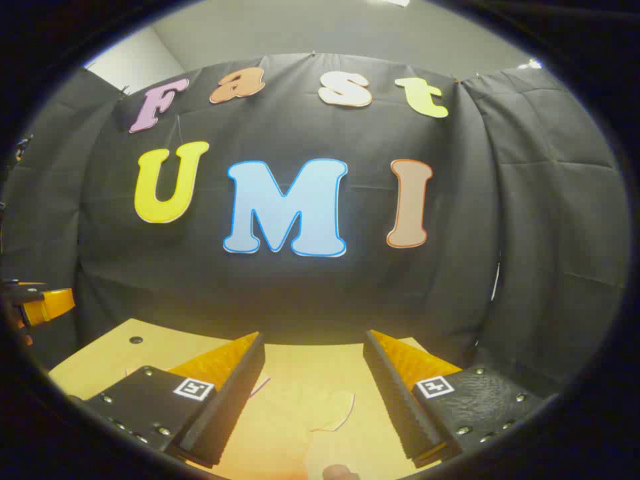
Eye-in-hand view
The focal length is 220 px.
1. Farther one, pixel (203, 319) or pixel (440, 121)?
pixel (440, 121)
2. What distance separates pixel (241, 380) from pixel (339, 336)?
0.672 meters
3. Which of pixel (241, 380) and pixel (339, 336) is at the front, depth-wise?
pixel (241, 380)
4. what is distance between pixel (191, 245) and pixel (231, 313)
0.288 meters
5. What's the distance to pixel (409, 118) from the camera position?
0.722 meters
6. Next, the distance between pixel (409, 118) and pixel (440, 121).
0.188 meters
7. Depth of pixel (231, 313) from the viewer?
0.631 meters
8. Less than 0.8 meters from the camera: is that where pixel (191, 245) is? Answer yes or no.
yes
